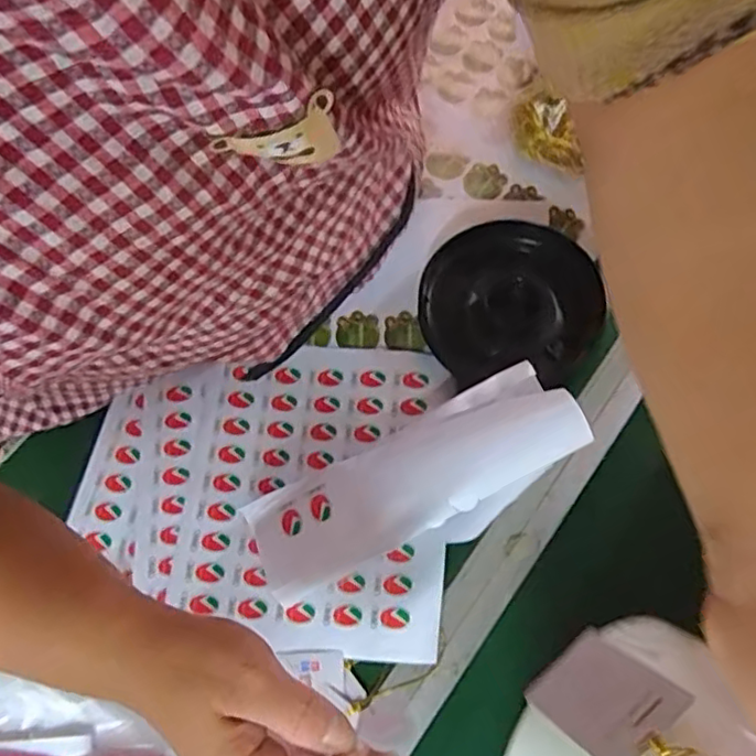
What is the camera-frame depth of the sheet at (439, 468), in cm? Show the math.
Edges: (264, 575), (580, 407)
Actual size across the view ≈ 24.2 cm
Size in pixels = √((580 − 264)² + (575 − 407)²) = 358 px
Focal length ≈ 670 px
Distance from the camera = focal length × actual size ÷ size in pixels = 670 × 24.2 ÷ 358 = 45.3 cm
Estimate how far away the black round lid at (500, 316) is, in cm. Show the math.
Edges: (417, 305), (606, 305)
Actual size across the view ≈ 14.6 cm
Size in pixels = 606 − 417 = 189 px
Distance from the camera = focal length × actual size ÷ size in pixels = 670 × 14.6 ÷ 189 = 51.8 cm
